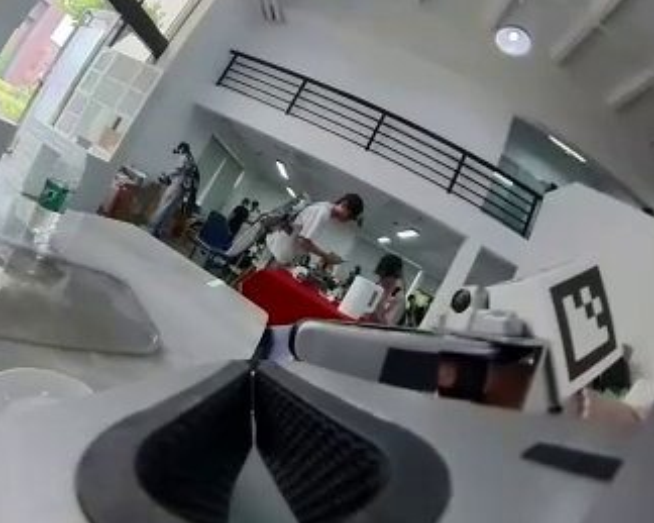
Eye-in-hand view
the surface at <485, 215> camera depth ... 15 feet.
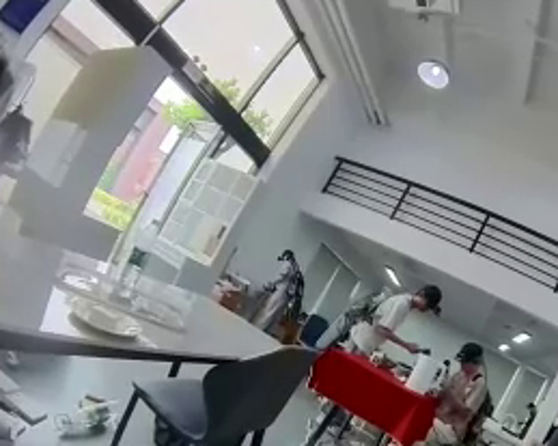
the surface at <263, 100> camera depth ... 18 feet.
